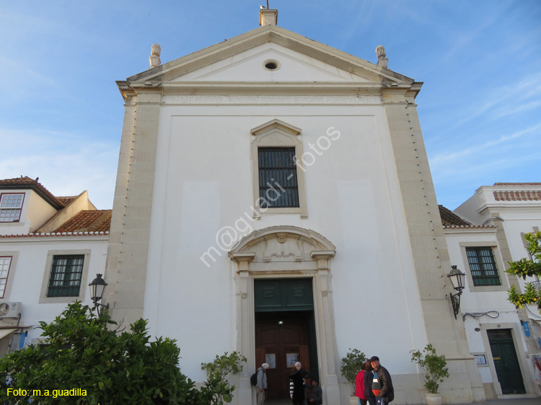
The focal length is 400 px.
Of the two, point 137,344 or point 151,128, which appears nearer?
point 137,344

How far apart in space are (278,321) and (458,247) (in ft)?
22.4

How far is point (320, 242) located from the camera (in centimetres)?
1154

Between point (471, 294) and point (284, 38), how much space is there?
10.9m

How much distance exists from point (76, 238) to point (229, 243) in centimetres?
565

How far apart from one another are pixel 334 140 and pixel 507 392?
9603 mm

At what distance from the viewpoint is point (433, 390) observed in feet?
33.5

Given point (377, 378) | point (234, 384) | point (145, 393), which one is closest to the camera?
point (145, 393)

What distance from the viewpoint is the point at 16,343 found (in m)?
12.2

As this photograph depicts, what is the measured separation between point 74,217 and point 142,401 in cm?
1317

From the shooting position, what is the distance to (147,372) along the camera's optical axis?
5.56 m

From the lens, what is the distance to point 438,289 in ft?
37.9

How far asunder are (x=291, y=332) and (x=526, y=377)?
7543mm

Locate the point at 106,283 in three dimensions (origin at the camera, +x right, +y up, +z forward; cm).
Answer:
(-445, -220, 1084)

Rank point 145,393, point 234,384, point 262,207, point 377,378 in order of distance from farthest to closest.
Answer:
1. point 262,207
2. point 234,384
3. point 377,378
4. point 145,393

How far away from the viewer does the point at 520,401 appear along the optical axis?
1134 centimetres

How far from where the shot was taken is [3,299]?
12.6m

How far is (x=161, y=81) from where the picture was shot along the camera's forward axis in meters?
13.5

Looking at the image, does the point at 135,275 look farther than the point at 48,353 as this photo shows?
Yes

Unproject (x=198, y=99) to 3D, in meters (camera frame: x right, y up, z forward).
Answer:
(-2.45, 3.49, 13.47)

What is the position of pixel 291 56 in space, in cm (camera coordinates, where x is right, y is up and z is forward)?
(74, 524, 1431)

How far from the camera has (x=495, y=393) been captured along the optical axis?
39.9 feet

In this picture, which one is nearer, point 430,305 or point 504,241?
point 430,305
